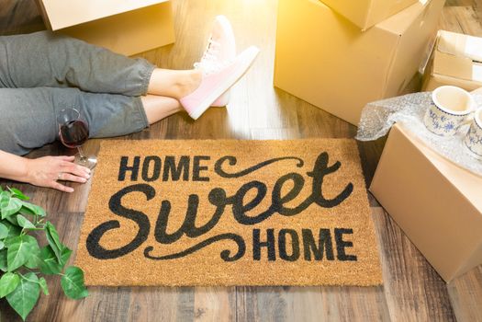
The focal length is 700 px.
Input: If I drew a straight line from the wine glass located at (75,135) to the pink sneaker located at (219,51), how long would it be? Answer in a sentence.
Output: They're about 0.47 m apart.
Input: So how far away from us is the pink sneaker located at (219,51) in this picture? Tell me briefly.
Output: Close to 1.90 m.
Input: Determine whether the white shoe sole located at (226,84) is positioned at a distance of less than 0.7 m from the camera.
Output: Nope
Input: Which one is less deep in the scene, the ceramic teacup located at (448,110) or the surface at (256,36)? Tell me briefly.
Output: The ceramic teacup located at (448,110), I think.
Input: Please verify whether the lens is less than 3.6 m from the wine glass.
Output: Yep
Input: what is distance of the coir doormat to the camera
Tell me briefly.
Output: Roughly 1.72 m.
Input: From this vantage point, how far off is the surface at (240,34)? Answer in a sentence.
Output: The depth is 2.20 m.
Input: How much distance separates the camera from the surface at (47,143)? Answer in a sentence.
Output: It's about 1.83 m away.
